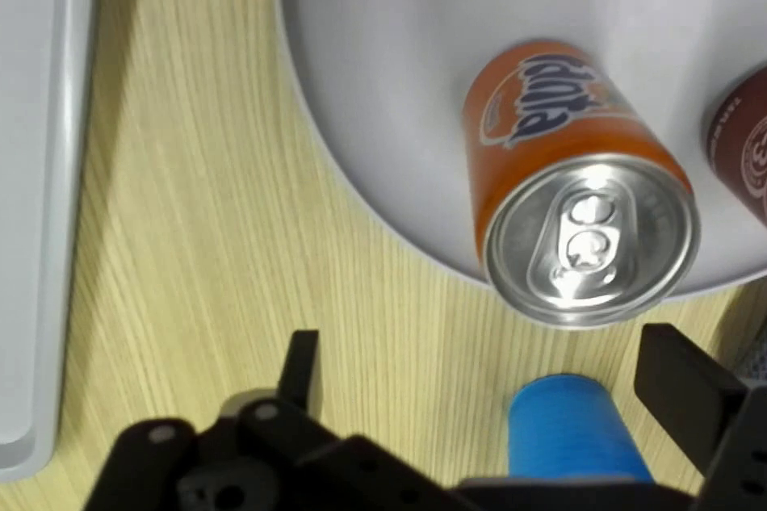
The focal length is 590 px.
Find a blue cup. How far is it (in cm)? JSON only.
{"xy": [573, 427], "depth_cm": 28.3}
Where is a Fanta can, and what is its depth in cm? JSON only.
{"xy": [542, 113], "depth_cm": 16.4}
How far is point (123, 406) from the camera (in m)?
0.357
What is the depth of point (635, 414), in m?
0.331
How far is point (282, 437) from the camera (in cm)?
10.4
